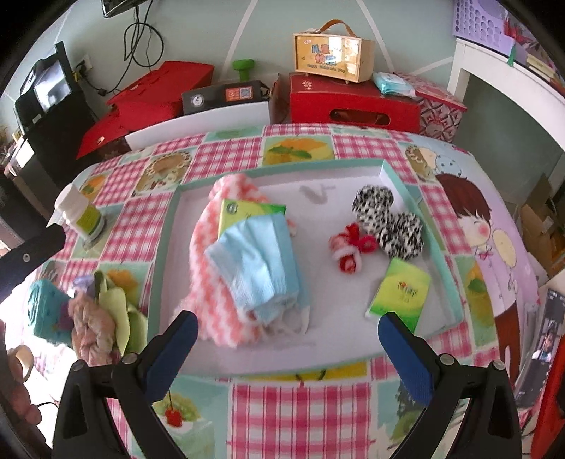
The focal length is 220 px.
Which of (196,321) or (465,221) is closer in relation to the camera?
(196,321)

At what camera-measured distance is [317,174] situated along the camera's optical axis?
0.913 feet

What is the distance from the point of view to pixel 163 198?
29.8 centimetres

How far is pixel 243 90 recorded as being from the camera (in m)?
0.373

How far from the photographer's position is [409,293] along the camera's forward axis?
17.0 centimetres

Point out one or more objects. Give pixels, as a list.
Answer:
- tray (353,357)

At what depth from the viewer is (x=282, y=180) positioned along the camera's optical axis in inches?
10.97

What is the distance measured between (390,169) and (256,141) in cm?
22.9

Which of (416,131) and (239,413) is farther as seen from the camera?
(416,131)

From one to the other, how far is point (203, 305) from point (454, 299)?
0.239 meters

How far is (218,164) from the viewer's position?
0.325 m

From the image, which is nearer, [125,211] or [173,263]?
[173,263]

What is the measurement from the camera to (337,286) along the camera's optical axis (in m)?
0.204

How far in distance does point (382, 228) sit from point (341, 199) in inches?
3.15

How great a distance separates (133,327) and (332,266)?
224mm

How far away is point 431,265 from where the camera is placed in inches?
7.77

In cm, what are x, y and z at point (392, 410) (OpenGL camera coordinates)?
(9.5, -14.5, -13.7)

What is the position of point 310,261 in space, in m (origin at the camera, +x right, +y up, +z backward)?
(0.025, -0.013, -0.221)
